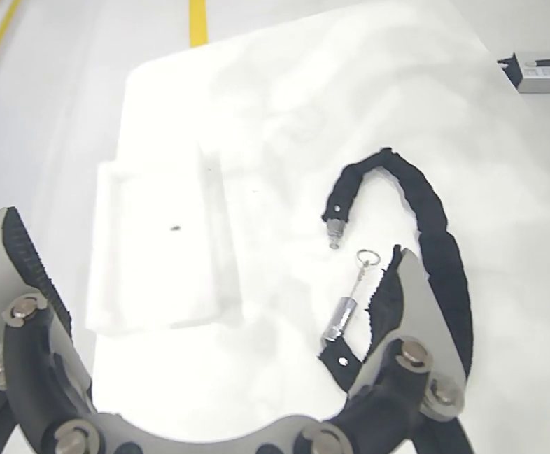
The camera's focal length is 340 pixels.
The spot at pixel (17, 118) and the spot at pixel (180, 254) differ in depth, and the closer of them is the spot at pixel (180, 254).
The camera is separated from the spot at pixel (413, 14) by 60.1 centimetres.
The direct distance between the spot at pixel (17, 118) and the spot at pixel (413, 14) works out to 199.2 centimetres.
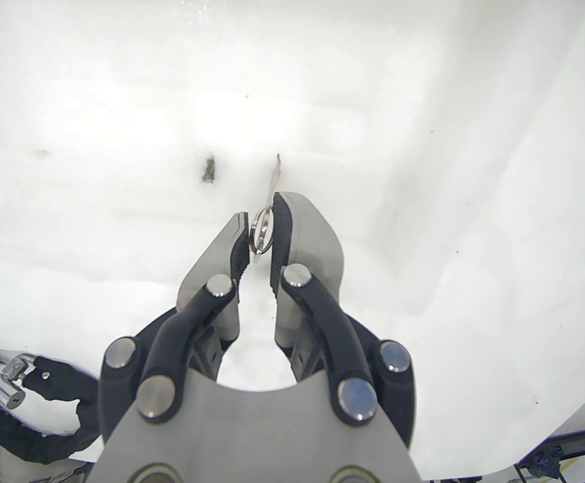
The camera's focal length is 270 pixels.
The spot at pixel (139, 324) and the spot at pixel (72, 244) differ in depth, and the closer of them is the spot at pixel (72, 244).
The camera is separated from the spot at pixel (34, 425) by 32.7 centimetres.
The direct distance between the spot at pixel (139, 324) and the spot at pixel (442, 73) works out to 28.1 centimetres.
